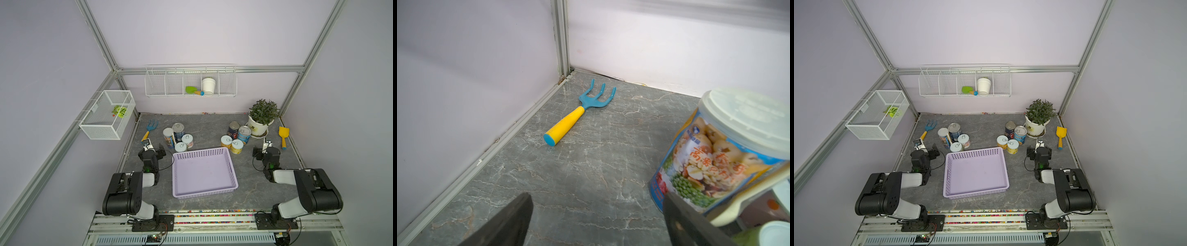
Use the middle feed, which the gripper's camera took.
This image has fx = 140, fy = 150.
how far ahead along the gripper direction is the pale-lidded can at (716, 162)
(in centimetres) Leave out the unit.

2.1

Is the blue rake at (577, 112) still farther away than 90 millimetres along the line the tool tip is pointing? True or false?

true

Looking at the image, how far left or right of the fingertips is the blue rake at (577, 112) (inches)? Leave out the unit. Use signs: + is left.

1.4

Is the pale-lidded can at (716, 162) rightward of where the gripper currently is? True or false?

true

